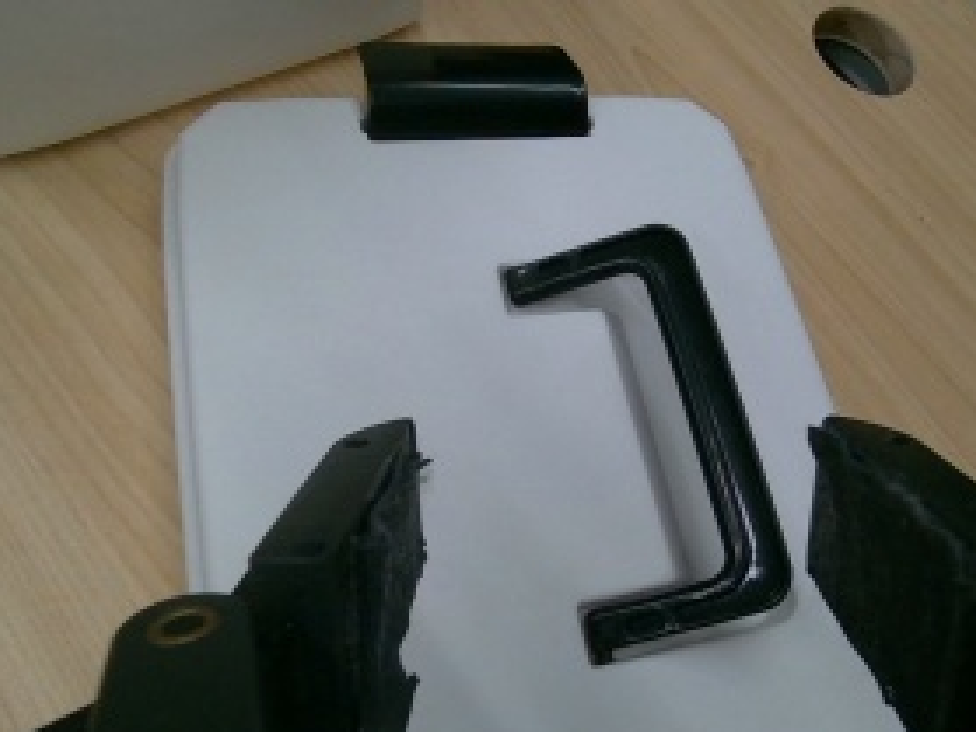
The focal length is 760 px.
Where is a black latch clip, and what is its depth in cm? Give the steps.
Pixel: (470, 89)
Edges: (369, 91), (585, 91)
Apparent span = 585 - 369 = 216 px
Actual span ~ 6.5 cm
Depth = focal length * actual span / apparent span = 760 * 6.5 / 216 = 22.9 cm
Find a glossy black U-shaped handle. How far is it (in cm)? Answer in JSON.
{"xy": [722, 436], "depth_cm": 18.5}
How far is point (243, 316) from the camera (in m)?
0.19
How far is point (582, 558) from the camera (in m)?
0.19
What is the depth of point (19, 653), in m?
0.18
